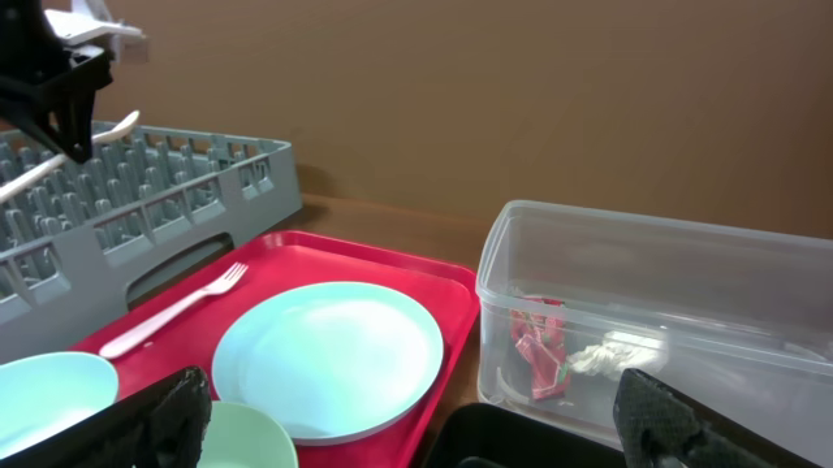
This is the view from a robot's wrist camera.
Is the blue plate at [59, 385] left or right of the gripper, and by how much in metres? -> Left 0.256 m.
How much distance separates the camera from the blue plate at [59, 385] in metres? -> Roughly 0.302 m.
